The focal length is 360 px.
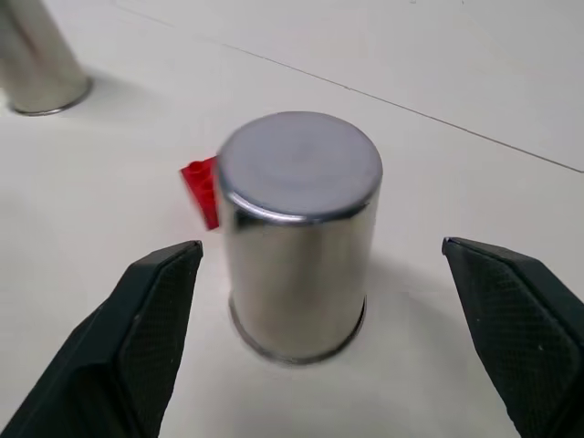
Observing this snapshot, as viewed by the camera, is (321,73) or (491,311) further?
(321,73)

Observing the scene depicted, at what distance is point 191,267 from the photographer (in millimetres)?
93

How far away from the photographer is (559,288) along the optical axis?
0.07m

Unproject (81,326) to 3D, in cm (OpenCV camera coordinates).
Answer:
(-3.6, 1.9, 6.3)

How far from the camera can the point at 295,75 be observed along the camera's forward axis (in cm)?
28.2

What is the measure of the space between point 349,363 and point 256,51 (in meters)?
0.27

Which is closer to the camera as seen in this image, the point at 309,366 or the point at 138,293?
the point at 138,293

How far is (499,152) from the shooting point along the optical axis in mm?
220

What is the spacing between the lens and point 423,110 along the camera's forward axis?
0.814 ft

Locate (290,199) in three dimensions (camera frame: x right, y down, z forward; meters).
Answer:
(0.001, -0.005, 0.098)

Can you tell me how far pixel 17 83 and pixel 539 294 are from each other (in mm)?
307

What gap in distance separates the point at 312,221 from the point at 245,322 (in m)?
0.06

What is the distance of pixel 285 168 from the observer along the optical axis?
10.6 centimetres

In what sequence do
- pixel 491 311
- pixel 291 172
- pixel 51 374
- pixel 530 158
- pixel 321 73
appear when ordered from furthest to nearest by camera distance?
pixel 321 73 > pixel 530 158 > pixel 291 172 > pixel 491 311 > pixel 51 374

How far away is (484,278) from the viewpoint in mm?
82

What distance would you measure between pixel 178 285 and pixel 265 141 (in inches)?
2.08

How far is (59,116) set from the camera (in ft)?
0.84

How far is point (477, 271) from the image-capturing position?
8.6 cm

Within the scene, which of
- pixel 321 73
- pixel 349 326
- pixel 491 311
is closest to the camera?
pixel 491 311

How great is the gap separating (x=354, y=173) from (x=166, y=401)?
0.243 feet

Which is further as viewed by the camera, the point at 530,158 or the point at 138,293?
the point at 530,158

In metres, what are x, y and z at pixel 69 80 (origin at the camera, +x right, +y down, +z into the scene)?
(-0.158, -0.100, 0.259)
